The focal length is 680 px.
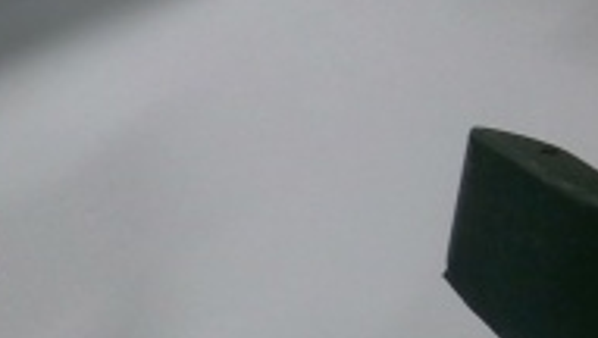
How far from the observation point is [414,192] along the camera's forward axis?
0.24m

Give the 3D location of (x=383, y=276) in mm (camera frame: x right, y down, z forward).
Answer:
(25, 33, 215)

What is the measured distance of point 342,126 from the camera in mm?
237

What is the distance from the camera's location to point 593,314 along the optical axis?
8.8 centimetres

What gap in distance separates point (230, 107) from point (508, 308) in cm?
13.6

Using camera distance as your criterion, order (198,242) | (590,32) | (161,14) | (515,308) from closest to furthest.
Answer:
1. (515,308)
2. (198,242)
3. (161,14)
4. (590,32)

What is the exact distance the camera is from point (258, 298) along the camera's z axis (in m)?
0.19

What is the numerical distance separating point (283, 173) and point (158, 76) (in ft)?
0.17

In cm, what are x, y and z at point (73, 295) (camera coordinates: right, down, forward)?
(-5.8, 3.3, 16.9)

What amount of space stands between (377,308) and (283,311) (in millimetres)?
31

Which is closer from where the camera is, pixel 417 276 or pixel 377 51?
pixel 417 276

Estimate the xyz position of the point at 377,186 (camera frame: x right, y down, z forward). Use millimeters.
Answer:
(24, 6, 231)

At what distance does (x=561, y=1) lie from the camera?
0.33 m

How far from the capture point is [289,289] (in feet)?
0.65

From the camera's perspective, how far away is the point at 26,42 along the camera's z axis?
19.8cm

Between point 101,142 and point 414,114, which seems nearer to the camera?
point 101,142

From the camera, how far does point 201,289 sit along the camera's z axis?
0.611ft

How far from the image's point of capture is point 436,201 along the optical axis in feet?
0.79

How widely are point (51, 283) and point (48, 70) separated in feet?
0.22

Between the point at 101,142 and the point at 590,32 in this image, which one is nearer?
the point at 101,142

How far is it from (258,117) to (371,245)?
0.05 m

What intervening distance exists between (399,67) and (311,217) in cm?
7.9

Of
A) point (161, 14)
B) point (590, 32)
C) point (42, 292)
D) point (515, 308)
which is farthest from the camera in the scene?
point (590, 32)
